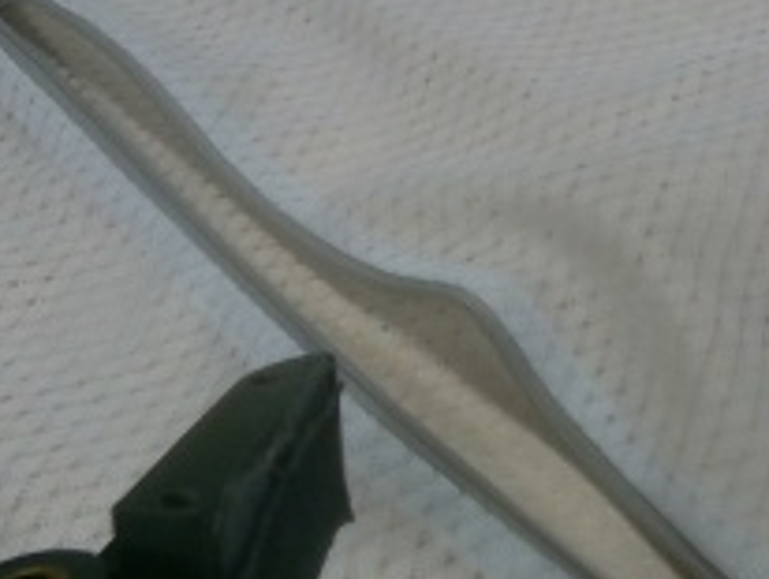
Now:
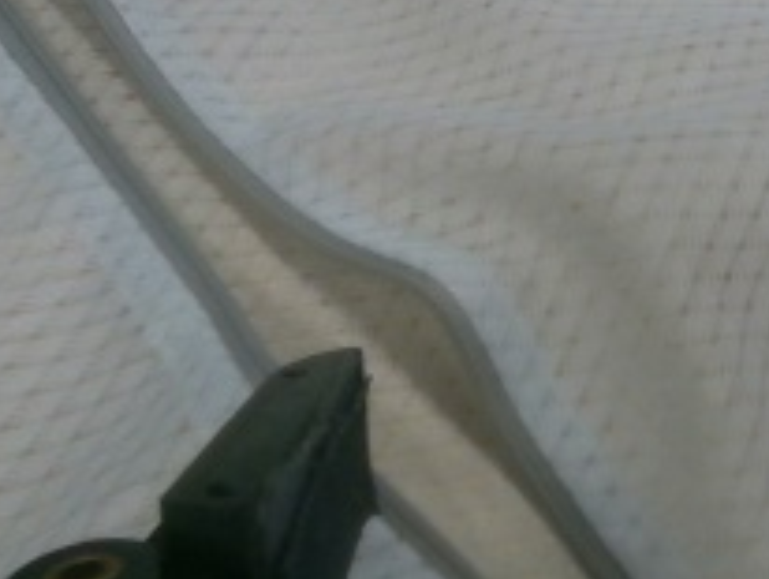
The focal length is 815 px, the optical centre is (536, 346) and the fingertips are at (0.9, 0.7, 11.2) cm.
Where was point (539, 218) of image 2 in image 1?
[545, 234]
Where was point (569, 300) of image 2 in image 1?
[577, 292]
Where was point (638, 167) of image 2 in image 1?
[619, 184]
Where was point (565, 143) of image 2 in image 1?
[559, 174]
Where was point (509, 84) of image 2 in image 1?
[511, 138]
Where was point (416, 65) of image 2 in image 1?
[436, 136]
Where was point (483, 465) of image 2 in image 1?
[526, 436]
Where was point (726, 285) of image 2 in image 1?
[699, 260]
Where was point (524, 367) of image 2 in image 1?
[547, 350]
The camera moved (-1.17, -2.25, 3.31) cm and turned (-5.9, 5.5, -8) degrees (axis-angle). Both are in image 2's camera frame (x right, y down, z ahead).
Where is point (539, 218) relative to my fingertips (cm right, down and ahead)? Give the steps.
Match in image 1: (545, 234)
Lens distortion: small
With the camera's turn undone = (545, 234) rotated by (5.9, -5.5, 8) degrees = (488, 144)
Shift in y = 144 - 218 = -74 px
Pixels from centre = 144 - 346 = -202 px
Depth = (focal length · move down - pixels from centre · move ahead) / shift = (815 · (-2.25) - (-202) · 3.31) / (-74) = (-1833.75 - (-668.62)) / (-74) = -1165.13 / (-74) = 15.7 cm
Right of the camera = (x - centre x) · depth / focal length = (539 - 536) · 15.7 / 815 = 0.1 cm
Down from the camera = (y - centre y) · depth / focal length = (218 - 346) · 15.7 / 815 = -2.5 cm
Offset = (right, down, depth) - fingertips = (0.1, -2.5, 15.7) - (0.9, 0.7, 11.2) = (-0.8, -3.2, 4.5) cm
Would closing now pinch that exact spot? no
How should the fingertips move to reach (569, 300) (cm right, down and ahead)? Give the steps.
Match in image 1: (577, 292)
Lens distortion: small
With the camera's turn undone = (577, 292) rotated by (5.9, -5.5, 8) degrees = (512, 208)
Shift in y = 208 - 300 = -92 px
Pixels from centre = 208 - 346 = -138 px
Depth = (focal length · move down - pixels from centre · move ahead) / shift = (815 · (-2.25) - (-138) · 3.31) / (-92) = (-1833.75 - (-456.78)) / (-92) = -1376.97 / (-92) = 15.0 cm
Right of the camera = (x - centre x) · depth / focal length = (569 - 536) · 15.0 / 815 = 0.6 cm
Down from the camera = (y - centre y) · depth / focal length = (300 - 346) · 15.0 / 815 = -0.8 cm
Offset = (right, down, depth) - fingertips = (0.6, -0.8, 15.0) - (0.9, 0.7, 11.2) = (-0.3, -1.5, 3.8) cm
Would closing now pinch that exact spot? no
